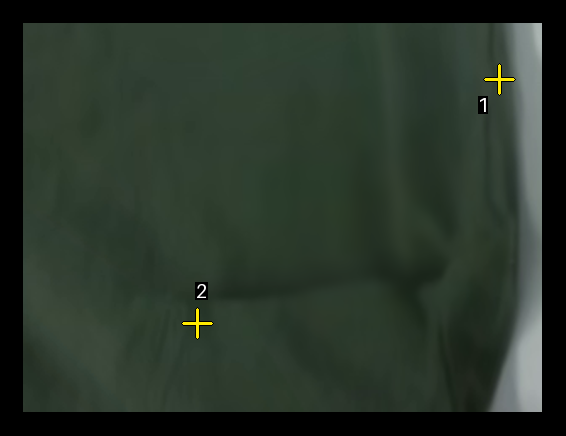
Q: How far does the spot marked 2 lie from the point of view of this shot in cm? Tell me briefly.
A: Maybe 29.7 cm.
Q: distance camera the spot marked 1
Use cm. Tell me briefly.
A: About 27.5 cm from the camera.
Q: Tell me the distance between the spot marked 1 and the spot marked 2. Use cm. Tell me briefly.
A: 10.9 cm or so.
